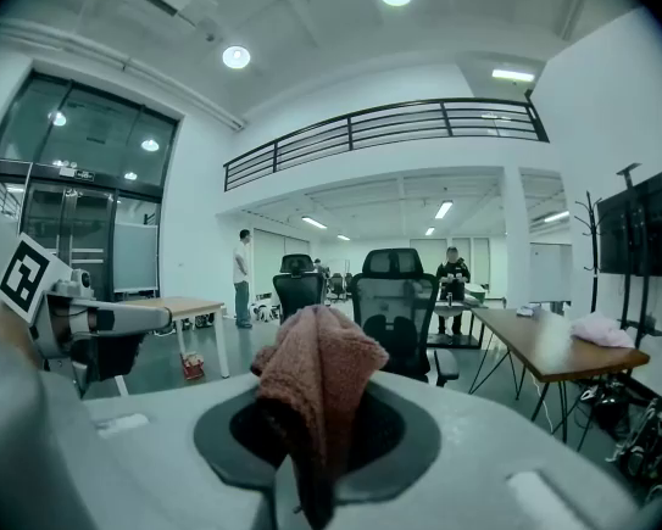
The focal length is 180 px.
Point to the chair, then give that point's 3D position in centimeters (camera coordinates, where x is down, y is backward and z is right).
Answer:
[398, 307], at (23.7, -99.0, 37.8)

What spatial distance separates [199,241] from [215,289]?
43.13 inches

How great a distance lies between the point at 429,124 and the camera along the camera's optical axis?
2221 millimetres

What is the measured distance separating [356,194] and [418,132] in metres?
1.604

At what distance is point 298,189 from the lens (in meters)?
2.835

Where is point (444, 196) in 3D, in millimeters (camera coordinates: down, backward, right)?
(-1384, -3299, 2273)

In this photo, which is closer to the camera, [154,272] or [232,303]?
[154,272]

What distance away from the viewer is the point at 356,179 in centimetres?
253.7

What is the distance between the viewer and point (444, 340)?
2.167 m

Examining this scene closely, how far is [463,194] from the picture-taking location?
10.396 feet

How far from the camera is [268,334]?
8.951ft

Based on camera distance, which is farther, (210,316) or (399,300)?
(210,316)

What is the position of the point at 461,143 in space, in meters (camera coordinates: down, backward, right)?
(-1.595, -1.891, 1.696)

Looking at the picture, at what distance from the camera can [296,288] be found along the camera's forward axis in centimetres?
177.9

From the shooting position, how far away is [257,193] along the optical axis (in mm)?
3175

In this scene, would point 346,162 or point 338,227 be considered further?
point 338,227

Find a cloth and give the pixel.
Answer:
(318,362)

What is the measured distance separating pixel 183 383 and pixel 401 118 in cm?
430.1

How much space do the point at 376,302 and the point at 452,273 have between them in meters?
2.199
